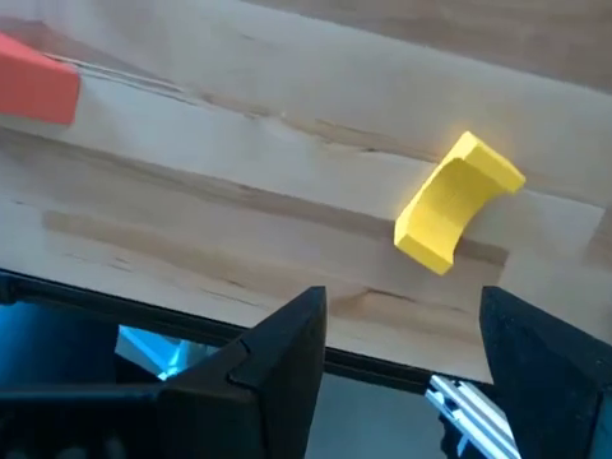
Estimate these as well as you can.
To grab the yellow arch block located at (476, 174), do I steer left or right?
right

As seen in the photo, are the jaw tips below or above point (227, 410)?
above

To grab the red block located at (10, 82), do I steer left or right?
left

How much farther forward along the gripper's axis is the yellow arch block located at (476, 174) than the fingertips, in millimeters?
97mm

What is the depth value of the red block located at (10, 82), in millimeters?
192mm

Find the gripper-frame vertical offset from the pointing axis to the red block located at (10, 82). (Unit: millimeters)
53mm up

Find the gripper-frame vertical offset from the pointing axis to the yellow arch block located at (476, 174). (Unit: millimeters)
12mm up

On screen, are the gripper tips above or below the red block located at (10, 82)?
below

